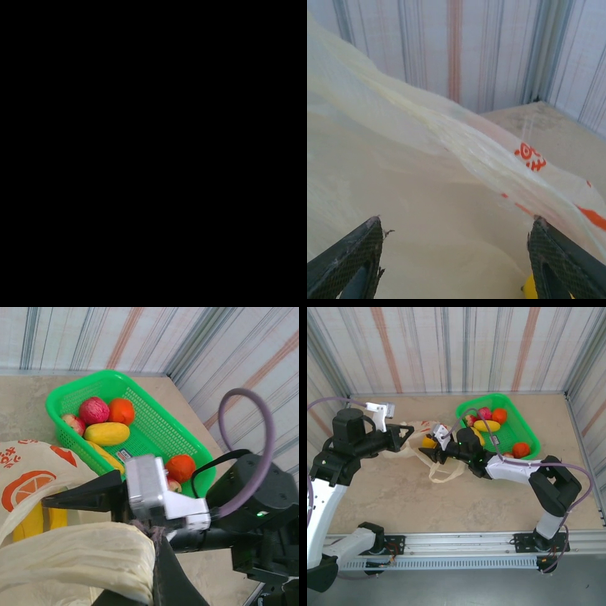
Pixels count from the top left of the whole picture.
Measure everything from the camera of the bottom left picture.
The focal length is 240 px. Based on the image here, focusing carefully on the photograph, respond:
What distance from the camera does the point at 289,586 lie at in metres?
0.491

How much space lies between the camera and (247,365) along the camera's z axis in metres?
0.781

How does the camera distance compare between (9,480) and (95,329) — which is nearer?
(9,480)

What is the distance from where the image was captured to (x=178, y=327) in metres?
0.795

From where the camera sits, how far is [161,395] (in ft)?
2.771

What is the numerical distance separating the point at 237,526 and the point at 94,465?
32.1 centimetres

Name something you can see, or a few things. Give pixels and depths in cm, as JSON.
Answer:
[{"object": "fake fruits", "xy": [107, 434], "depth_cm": 54.5}, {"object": "green basket", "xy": [160, 431], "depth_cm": 64.7}]

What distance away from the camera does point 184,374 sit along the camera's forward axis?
95.4cm

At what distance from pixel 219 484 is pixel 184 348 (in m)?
0.787

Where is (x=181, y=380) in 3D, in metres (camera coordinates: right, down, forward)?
(0.128, -0.304, 0.968)

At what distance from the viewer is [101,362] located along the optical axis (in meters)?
0.750

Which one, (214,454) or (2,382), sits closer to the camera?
(2,382)

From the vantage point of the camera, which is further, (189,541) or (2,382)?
(2,382)

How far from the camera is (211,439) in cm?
84.4

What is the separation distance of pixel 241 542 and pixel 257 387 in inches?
25.39

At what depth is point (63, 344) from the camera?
625mm

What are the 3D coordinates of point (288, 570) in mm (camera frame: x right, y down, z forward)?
(139, 114, 244)

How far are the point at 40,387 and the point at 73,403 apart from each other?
0.121 metres
